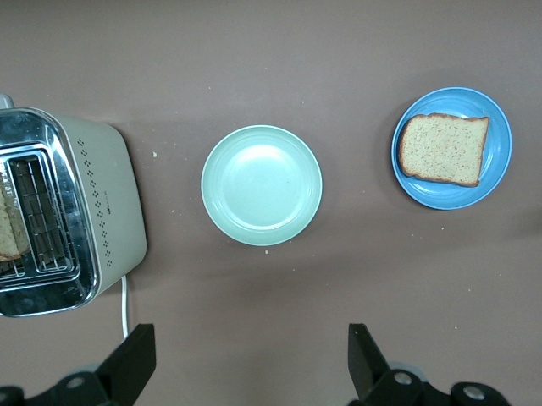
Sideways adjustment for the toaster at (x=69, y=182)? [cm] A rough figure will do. 23 cm left
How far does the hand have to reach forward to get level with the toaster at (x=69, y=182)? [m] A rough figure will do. 0.22 m
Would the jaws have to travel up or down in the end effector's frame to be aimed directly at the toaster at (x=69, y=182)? up
